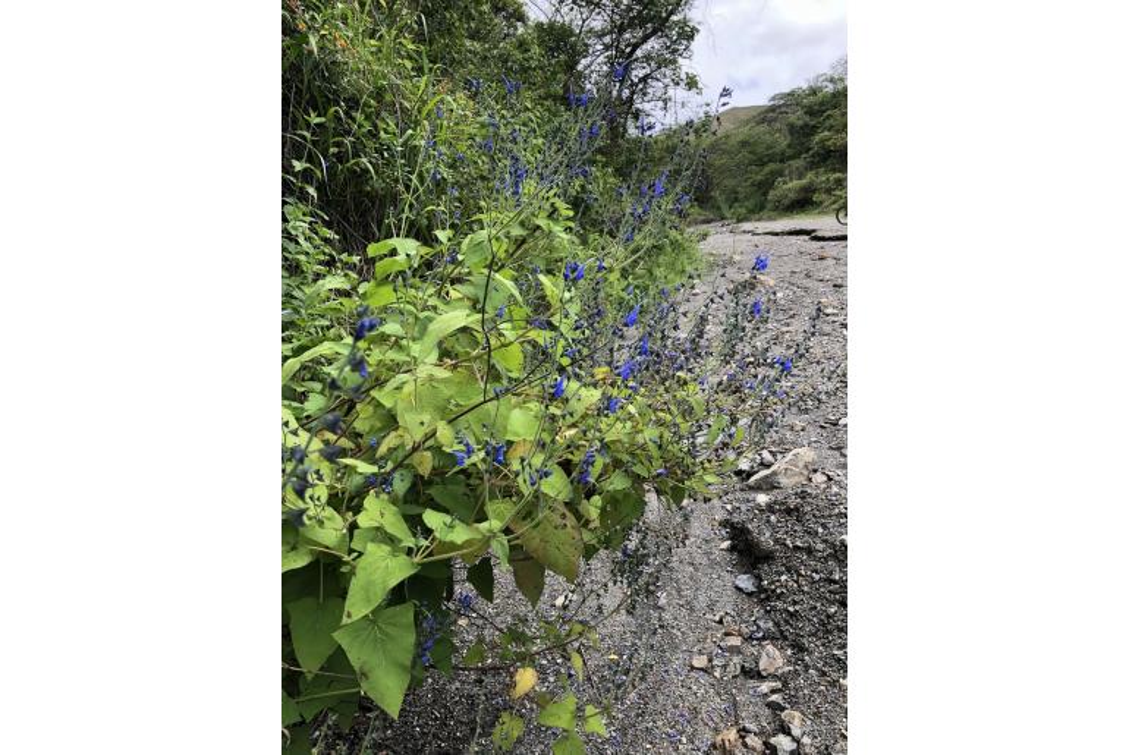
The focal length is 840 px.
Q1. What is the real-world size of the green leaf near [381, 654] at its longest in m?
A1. 0.10 m.

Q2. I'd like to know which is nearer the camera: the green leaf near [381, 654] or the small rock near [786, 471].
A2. The green leaf.

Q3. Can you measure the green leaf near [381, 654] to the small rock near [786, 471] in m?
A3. 1.21 m.

